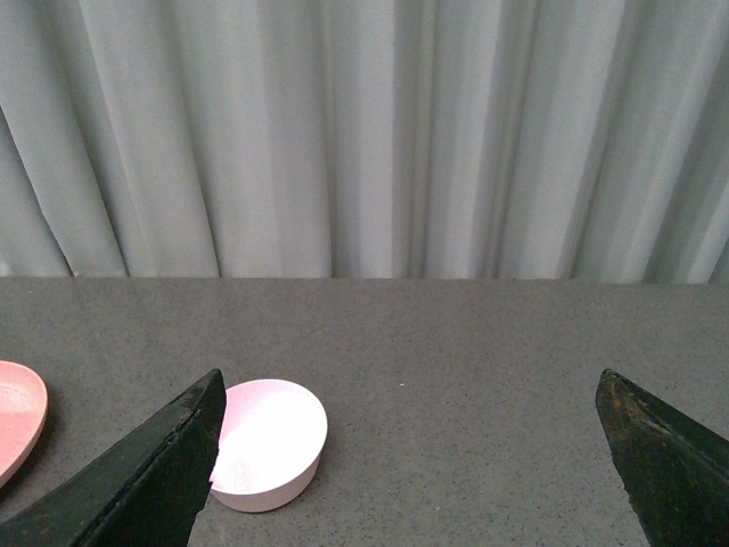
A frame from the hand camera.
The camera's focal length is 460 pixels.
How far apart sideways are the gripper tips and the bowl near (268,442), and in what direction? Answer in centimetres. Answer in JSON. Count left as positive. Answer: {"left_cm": 10.2}
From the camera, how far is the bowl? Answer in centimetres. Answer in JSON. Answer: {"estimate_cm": 43.6}
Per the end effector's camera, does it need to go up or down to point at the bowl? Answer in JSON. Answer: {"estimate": "down"}
